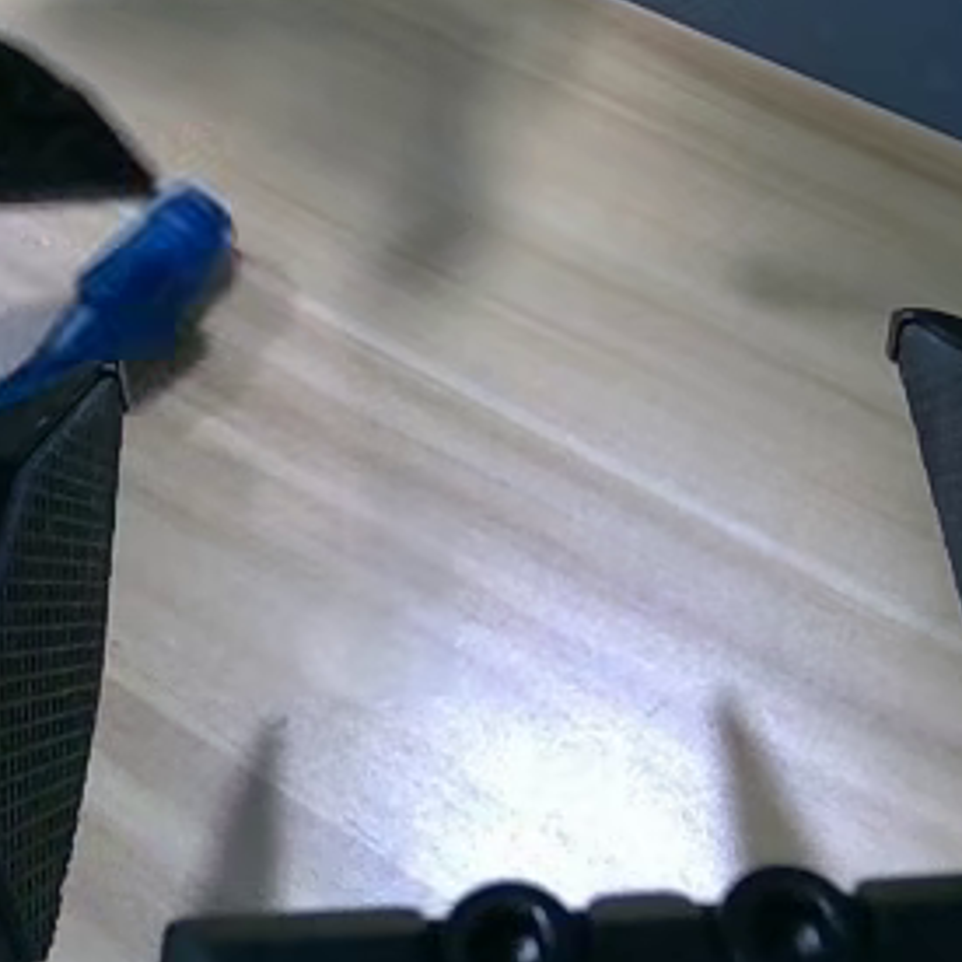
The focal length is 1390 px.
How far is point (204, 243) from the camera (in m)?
0.26
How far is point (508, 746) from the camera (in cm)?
20.6
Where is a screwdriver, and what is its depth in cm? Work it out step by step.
Location: (131, 288)
Endpoints: (79, 288), (166, 358)
Apparent size = sqrt((166 - 79)^2 + (358 - 288)^2) = 112 px
Real size: about 2.0 cm
Depth = focal length * real size / apparent size = 1390 * 2.0 / 112 = 24.8 cm
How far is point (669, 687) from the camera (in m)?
0.21
